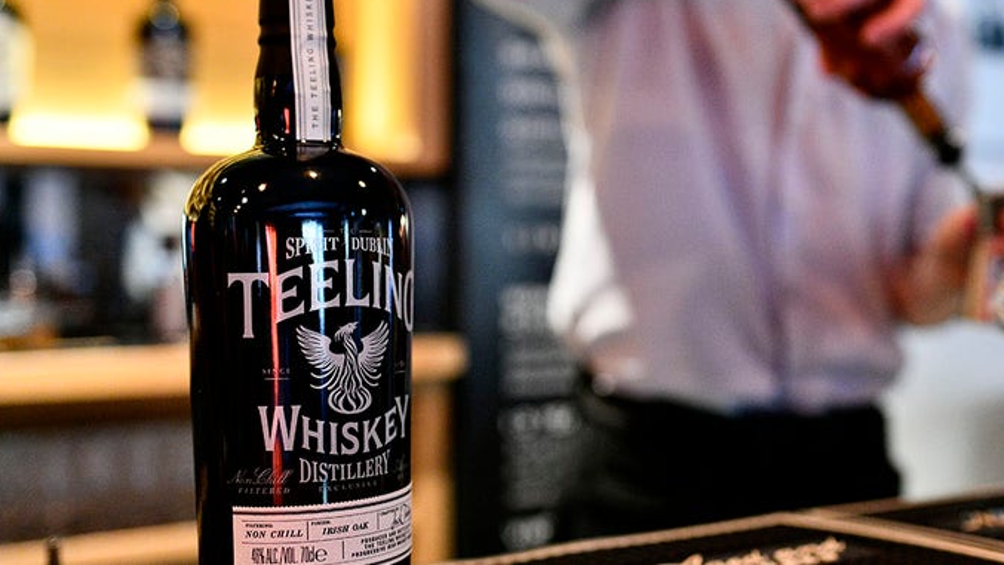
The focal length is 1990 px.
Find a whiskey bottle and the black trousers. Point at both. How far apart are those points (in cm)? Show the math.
Whiskey bottle: at (851, 46), depth ~ 160.5 cm
Black trousers: at (717, 464), depth ~ 191.6 cm
Offset across the image ~ 39.5 cm
Depth offset = 191.6 - 160.5 = 31.1 cm
Distance = sqrt(offset across the image**2 + depth offset**2) = sqrt(39.5**2 + 31.1**2) = 50.3 cm
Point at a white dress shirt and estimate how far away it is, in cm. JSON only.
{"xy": [721, 180], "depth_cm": 203.7}
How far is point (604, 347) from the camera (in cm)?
197.5
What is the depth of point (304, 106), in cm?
115.4
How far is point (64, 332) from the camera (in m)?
2.548
